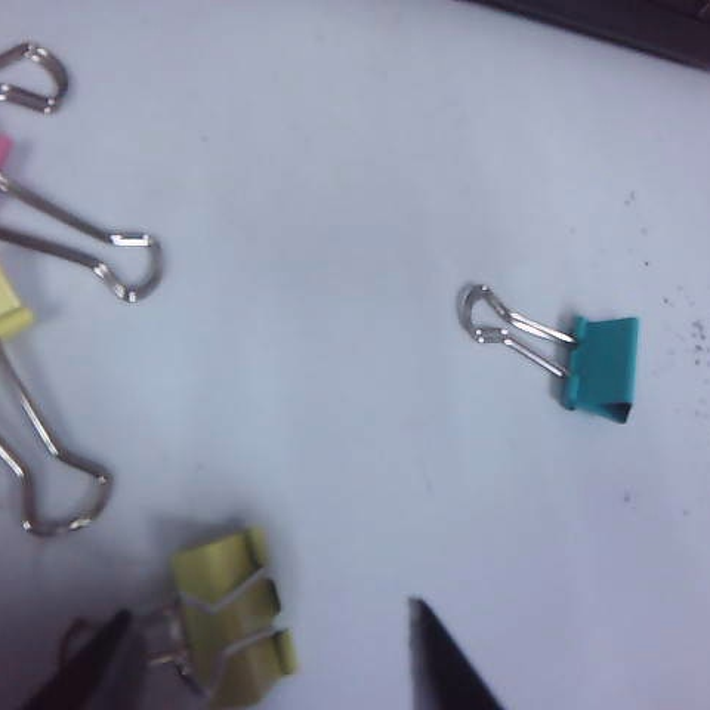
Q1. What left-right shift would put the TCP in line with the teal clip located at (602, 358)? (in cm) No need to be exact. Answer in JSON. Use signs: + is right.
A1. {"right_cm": 7}

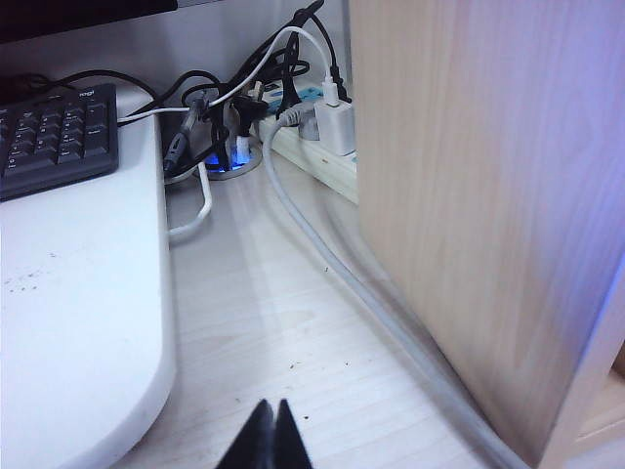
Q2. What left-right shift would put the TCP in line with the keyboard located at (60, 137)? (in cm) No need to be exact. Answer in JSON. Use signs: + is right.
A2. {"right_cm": -21}

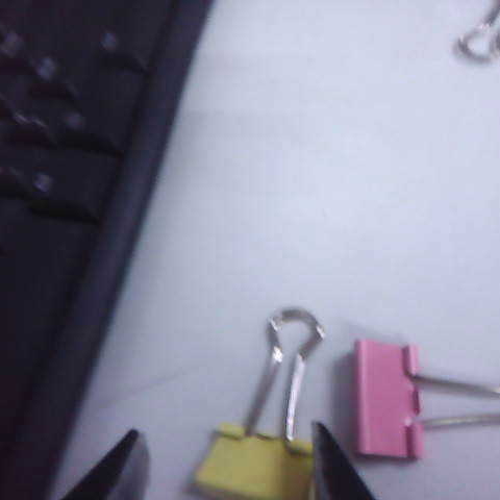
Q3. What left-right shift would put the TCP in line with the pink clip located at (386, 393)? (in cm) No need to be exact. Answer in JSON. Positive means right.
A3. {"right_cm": 3}

